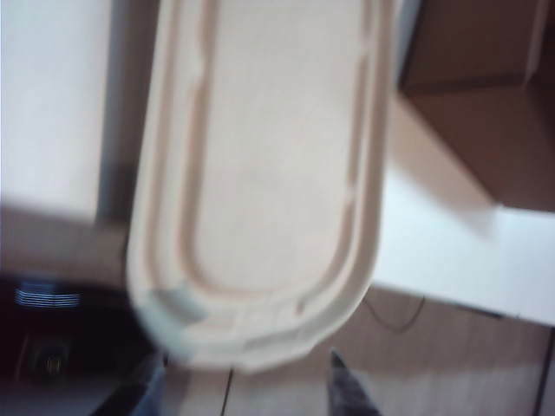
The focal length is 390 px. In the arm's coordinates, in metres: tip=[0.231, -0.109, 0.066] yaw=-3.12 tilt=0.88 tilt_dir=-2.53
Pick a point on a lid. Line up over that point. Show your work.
Lid: at (253, 243)
Where the gripper would land: (169, 325)
Gap right in the picture ≈ 0.036 m
Gap up in the picture ≈ 0.022 m
Picture right, in the arm's axes = (cos(yaw), sin(yaw)) = (cos(-3.12), sin(-3.12)) = (-1.000, -0.022)
Picture up, in the arm's axes = (-sin(yaw), cos(yaw)) = (0.022, -1.000)
Move = gap right × picture right + gap up × picture up = 0.036 × (-1.000, -0.022) + 0.022 × (0.022, -1.000) = (-0.036, -0.023) m
Goal = tip + move = (0.231, -0.109) + (-0.036, -0.023) = (0.195, -0.132) m
Distance to move = √((-0.036)² + (-0.023)²) = 0.043 m
Lined up already (within 0.02 m)? 0.043 ≥ 0.02, so no
